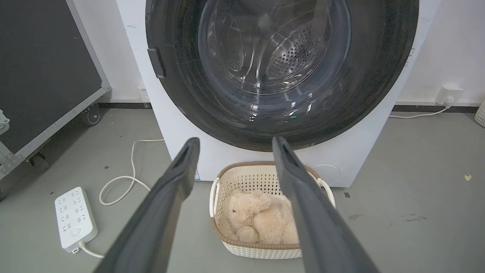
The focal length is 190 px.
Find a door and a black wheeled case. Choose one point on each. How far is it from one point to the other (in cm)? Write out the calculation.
Door: at (363, 87), depth ≈ 36.4 cm
Black wheeled case: at (42, 72), depth ≈ 74.3 cm
Difference in the image plane ≈ 110.2 cm
Depth difference = 74.3 − 36.4 = 37.9 cm
Distance = √(difference in the image plane² + depth difference²) = √(110.2² + 37.9²) = 116.5 cm
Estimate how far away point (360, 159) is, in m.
0.545
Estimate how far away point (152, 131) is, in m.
1.005
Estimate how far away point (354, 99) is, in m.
0.381
